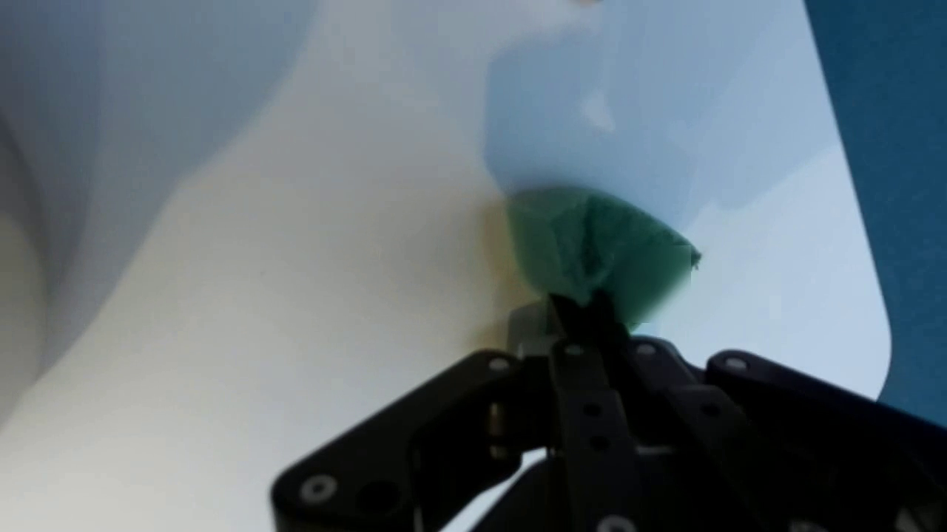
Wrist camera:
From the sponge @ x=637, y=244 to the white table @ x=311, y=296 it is 10 cm.
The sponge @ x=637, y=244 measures 3 cm across.
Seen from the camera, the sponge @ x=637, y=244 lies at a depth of 16 cm.
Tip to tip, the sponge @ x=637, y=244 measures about 6 cm.
